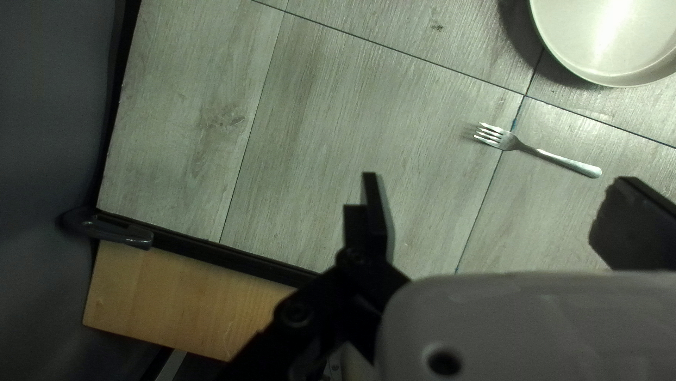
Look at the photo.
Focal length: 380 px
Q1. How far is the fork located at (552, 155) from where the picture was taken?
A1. 48 cm

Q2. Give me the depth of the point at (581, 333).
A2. 7 cm

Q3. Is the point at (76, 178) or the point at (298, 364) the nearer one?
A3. the point at (298, 364)

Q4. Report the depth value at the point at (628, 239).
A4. 13 cm

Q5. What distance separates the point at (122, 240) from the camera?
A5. 45 cm

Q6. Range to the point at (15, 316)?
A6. 38 cm

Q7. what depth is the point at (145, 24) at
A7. 44 cm

